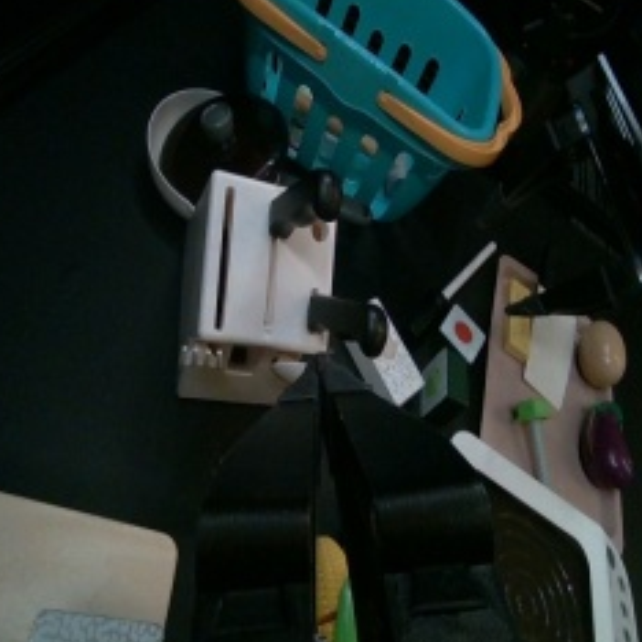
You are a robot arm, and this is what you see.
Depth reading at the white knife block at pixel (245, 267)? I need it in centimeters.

The white knife block at pixel (245, 267) sits about 24.7 centimetres away.

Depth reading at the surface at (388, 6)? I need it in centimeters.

The surface at (388, 6) sits about 41.8 centimetres away.

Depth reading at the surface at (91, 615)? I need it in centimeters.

The surface at (91, 615) sits about 22.0 centimetres away.

